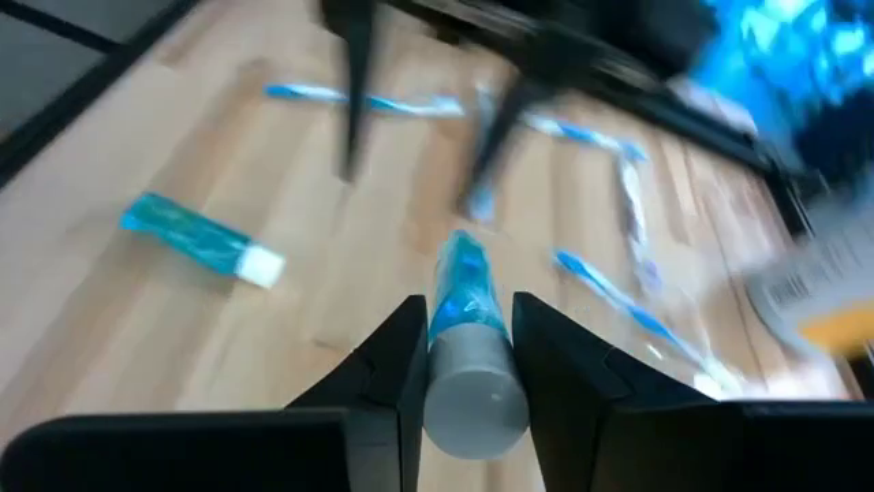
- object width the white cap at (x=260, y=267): 23 mm
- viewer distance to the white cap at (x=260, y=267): 266 mm
